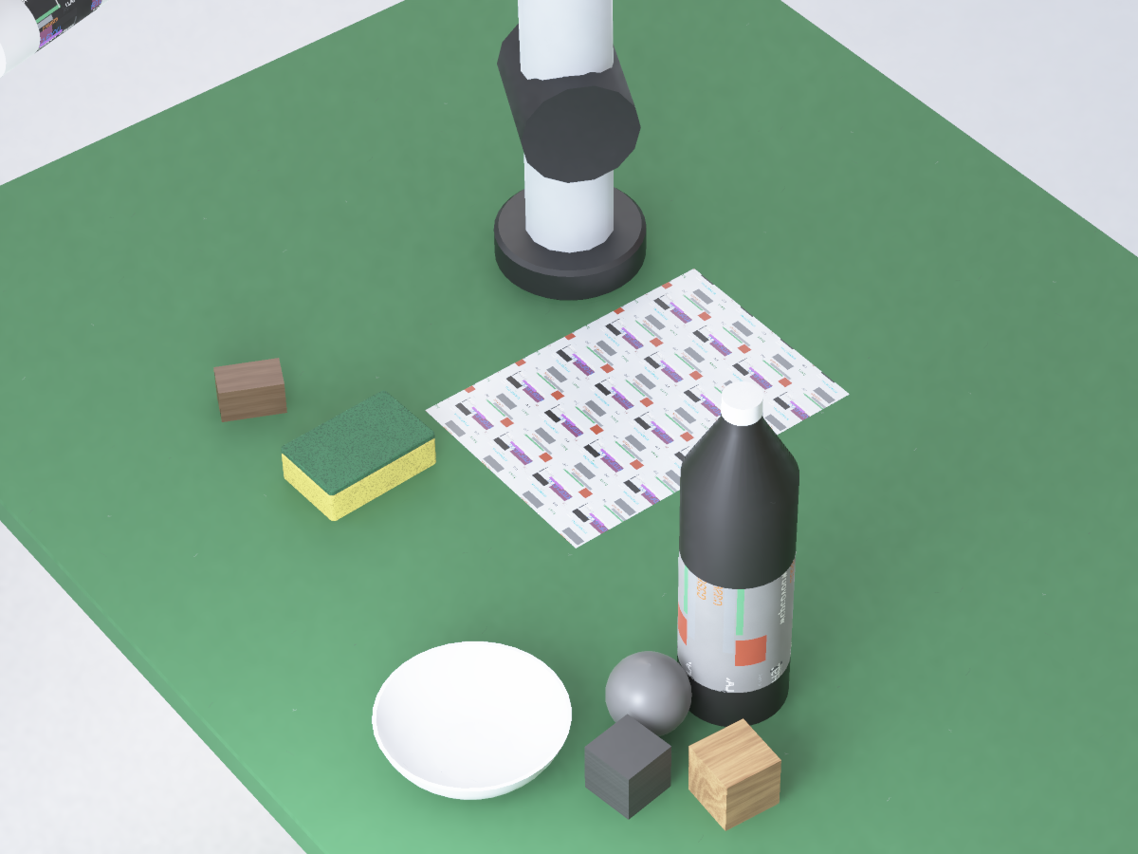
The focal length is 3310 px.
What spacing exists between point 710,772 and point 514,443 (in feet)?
1.428

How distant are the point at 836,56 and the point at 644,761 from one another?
3.113ft

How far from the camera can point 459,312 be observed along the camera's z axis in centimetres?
292.5

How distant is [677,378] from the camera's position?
2.860 meters

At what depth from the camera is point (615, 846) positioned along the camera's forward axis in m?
2.486

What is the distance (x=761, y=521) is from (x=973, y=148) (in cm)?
77.8

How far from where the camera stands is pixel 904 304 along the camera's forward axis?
2926 millimetres

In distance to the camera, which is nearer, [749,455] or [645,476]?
[749,455]

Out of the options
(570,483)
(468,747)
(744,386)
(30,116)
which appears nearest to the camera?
(744,386)

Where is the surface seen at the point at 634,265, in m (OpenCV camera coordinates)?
(0.059, -0.144, 2.943)

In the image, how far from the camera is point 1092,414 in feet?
9.256

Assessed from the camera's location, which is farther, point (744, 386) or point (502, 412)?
point (502, 412)

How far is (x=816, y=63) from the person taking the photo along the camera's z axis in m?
3.180

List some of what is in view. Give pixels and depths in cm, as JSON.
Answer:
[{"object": "bowl", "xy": [471, 719], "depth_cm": 257.4}, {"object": "sponge", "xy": [358, 454], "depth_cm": 274.3}]

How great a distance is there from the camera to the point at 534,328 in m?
2.908

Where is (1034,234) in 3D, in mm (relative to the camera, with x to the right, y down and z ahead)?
(420, -173, 2992)

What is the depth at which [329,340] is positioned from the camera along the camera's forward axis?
2901 millimetres

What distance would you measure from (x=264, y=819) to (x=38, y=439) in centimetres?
69.6
